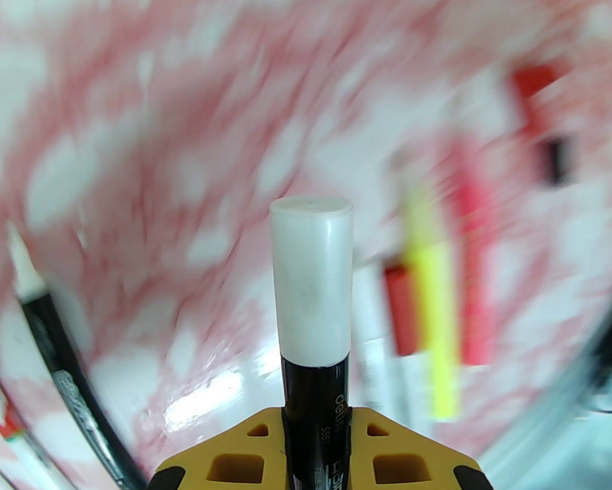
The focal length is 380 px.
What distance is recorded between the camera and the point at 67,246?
126 millimetres

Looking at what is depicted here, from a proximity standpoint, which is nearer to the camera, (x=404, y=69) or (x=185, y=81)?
(x=185, y=81)

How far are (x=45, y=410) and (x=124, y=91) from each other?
141mm

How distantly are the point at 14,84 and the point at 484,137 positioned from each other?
226 mm

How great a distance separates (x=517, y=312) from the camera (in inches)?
7.85

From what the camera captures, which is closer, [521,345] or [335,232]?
[335,232]

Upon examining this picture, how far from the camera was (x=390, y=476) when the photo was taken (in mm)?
72

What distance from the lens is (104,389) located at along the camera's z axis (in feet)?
0.441

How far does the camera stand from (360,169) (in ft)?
0.520

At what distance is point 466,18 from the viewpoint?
0.553 feet

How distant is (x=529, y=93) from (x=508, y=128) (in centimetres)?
3.3

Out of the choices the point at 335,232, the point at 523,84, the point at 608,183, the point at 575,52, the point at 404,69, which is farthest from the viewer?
the point at 608,183

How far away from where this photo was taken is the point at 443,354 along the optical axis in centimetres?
16.7

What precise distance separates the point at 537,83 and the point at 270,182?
0.170m

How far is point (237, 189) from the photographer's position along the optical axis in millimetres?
144

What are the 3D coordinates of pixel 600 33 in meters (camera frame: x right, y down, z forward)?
(0.269, -0.193, 0.218)

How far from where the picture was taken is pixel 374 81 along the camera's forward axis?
15.6 cm

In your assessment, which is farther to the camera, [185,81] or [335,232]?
[185,81]

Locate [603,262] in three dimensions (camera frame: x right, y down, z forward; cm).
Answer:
(23.8, 1.5, 23.2)

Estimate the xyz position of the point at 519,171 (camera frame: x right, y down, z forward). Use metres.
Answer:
(0.121, -0.041, 0.188)

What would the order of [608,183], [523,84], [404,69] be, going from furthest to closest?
[608,183] > [523,84] > [404,69]

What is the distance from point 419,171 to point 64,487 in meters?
0.230

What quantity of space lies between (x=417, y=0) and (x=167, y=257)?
0.171m
